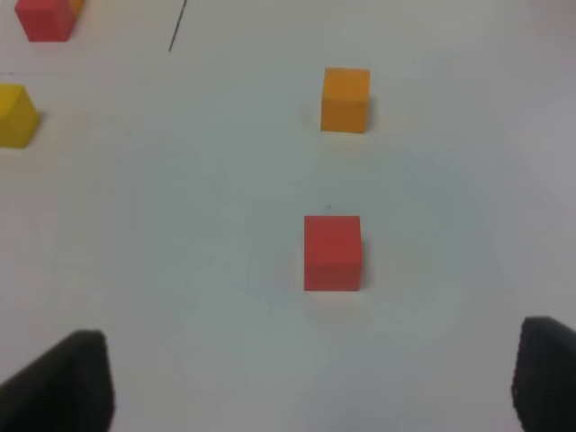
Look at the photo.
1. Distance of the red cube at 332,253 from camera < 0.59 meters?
yes
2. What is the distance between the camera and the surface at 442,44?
0.595 meters
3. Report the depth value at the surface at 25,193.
0.452 meters
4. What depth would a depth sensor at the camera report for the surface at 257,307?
0.391 meters
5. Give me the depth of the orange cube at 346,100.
0.475 meters
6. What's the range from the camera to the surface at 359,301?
0.396 meters
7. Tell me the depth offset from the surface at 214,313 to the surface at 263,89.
0.154 meters
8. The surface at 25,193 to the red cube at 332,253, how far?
0.261 meters
